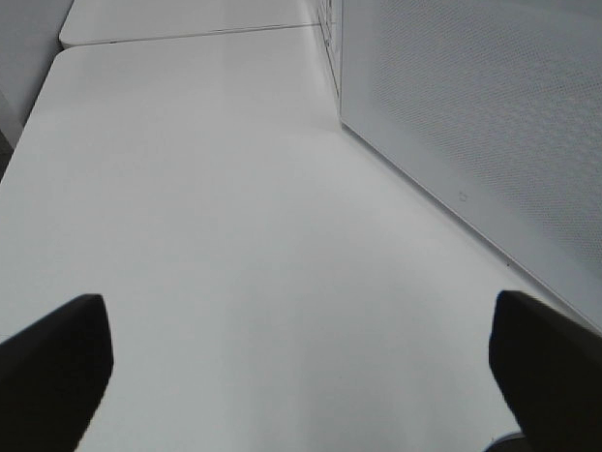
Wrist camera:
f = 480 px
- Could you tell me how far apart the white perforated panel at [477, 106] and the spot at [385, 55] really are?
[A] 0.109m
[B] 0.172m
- [A] 0.109m
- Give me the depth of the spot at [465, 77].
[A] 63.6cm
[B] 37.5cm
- [B] 37.5cm
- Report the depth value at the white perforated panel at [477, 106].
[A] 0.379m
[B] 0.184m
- [A] 0.379m
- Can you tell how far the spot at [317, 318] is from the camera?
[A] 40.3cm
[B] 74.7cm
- [A] 40.3cm
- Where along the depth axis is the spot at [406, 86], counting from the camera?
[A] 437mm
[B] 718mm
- [A] 437mm
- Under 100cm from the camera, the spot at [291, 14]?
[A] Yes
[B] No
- [A] Yes
